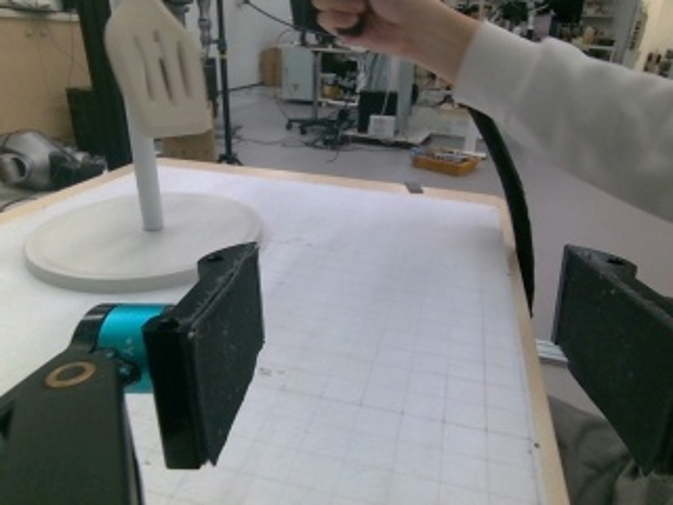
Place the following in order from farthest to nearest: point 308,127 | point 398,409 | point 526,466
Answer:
point 308,127 → point 398,409 → point 526,466

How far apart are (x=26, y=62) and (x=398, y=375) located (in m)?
3.37

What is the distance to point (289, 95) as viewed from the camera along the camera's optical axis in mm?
4698

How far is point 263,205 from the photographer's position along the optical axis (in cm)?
55.5

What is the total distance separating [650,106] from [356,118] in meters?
3.46

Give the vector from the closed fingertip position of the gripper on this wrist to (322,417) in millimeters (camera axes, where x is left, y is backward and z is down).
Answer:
(24, -144, 85)

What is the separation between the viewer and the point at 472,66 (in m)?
0.40

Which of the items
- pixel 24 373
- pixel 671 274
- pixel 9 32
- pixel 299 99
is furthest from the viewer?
pixel 299 99

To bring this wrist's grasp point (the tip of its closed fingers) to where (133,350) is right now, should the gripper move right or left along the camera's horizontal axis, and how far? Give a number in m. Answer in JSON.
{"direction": "left", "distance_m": 0.049}

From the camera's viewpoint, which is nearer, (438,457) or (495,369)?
(438,457)

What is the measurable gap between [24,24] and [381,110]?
235.0cm

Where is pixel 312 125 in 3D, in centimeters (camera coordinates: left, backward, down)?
(19.0, -372.2, -103.3)

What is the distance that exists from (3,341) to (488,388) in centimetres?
31.6

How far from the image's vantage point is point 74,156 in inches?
93.66

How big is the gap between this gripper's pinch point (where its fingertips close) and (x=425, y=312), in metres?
0.25

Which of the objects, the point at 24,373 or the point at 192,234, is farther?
the point at 192,234

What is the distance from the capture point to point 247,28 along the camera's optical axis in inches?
196.00

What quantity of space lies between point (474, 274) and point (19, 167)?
247.2cm

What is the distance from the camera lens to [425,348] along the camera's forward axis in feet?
1.03

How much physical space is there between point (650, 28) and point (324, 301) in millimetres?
6244

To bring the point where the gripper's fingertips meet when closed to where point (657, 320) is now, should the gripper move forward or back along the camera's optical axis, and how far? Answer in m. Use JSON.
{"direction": "back", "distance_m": 0.045}

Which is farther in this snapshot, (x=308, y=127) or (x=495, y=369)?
(x=308, y=127)

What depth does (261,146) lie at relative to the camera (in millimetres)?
3499

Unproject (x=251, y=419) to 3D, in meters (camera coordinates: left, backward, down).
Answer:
(0.047, -0.255, 0.092)

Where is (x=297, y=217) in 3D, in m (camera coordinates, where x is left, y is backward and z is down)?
(0.043, -0.522, -0.039)

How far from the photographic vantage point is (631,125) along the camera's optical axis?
1.149 ft

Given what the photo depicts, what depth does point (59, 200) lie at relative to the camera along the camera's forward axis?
548 millimetres
